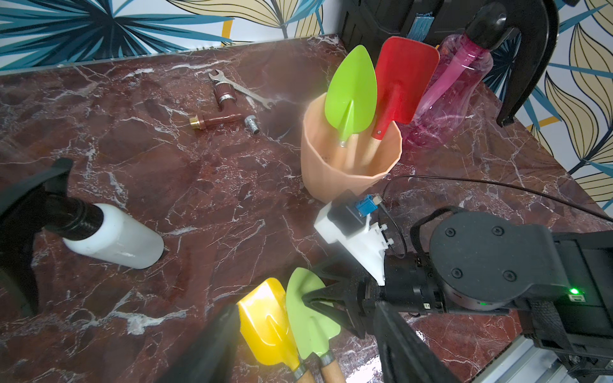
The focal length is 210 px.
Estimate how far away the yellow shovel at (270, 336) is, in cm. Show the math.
Physical size ≈ 5.3 cm
Edge pixels: (248, 344), (291, 330)
Size in the image = √((291 - 248)² + (344 - 330)²) = 45 px
Depth = focal length × physical size / size in the image = 210 × 5.3 / 45 = 24.7 cm
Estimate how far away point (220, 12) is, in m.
0.463
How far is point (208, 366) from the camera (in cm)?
6.6
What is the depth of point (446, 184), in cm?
43.7
